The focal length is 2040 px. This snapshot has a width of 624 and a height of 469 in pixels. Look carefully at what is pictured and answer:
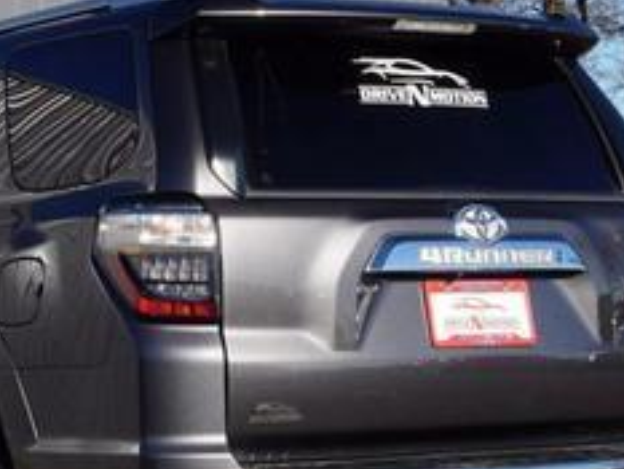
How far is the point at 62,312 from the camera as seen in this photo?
5148 millimetres

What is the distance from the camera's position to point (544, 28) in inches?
232

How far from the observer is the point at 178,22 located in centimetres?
530

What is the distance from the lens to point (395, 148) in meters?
5.47

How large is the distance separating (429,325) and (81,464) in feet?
3.11

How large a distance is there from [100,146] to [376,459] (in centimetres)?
110

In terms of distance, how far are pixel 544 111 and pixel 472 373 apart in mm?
980

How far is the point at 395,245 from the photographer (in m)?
5.21

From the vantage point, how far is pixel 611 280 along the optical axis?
5.60 metres

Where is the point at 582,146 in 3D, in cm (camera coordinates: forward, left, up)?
(590, -76, 25)

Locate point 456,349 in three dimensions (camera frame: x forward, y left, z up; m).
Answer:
(5.23, -0.36, -0.29)

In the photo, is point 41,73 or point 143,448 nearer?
point 143,448

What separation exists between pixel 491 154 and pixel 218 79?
33.3 inches

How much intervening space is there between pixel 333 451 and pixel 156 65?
109 centimetres

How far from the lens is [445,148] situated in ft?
18.3

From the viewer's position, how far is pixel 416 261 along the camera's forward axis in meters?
5.23

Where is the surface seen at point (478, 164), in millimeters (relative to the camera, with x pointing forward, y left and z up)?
(5615, -447, 188)

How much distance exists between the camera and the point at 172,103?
5.20 meters

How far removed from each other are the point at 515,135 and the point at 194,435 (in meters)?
1.43
